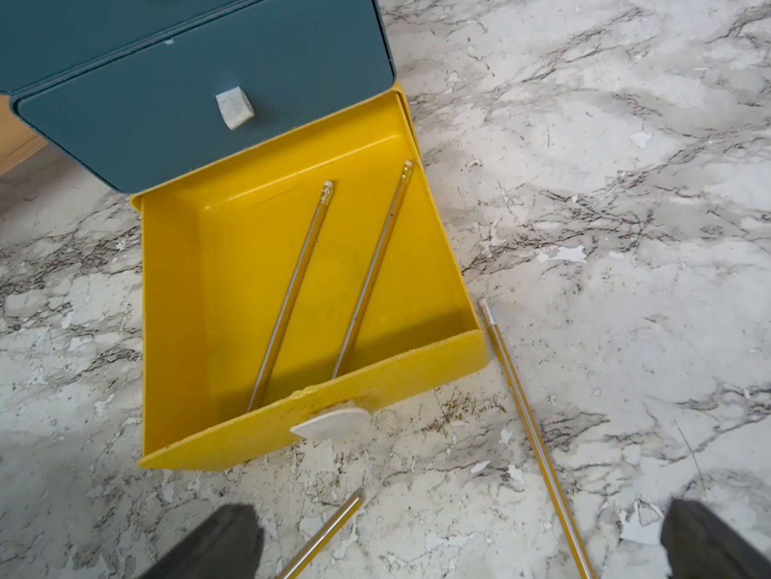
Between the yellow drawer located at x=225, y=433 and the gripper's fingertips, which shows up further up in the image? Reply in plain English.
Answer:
In the image, the yellow drawer located at x=225, y=433 appears further up.
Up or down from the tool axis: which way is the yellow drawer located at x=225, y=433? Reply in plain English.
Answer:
You'd move down.
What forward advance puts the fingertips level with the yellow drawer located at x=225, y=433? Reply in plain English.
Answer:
It's 4.1 inches.
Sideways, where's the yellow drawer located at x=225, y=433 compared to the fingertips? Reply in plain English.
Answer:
Just about 4.5 inches left.
